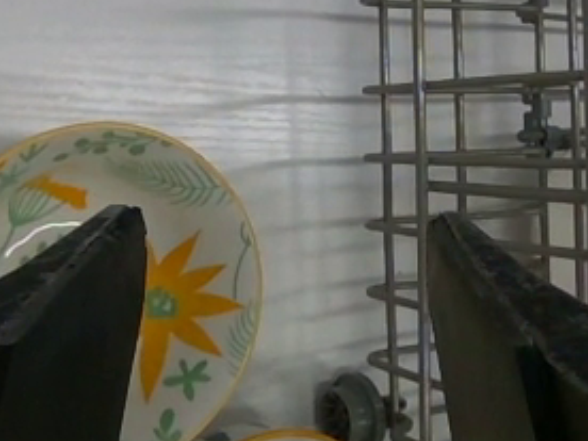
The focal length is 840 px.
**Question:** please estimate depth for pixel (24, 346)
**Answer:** 0.092 meters

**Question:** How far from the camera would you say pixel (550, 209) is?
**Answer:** 0.425 meters

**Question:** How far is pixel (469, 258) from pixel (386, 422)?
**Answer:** 0.290 meters

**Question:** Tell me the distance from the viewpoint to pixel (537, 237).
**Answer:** 0.433 meters

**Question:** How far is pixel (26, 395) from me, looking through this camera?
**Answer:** 0.093 meters

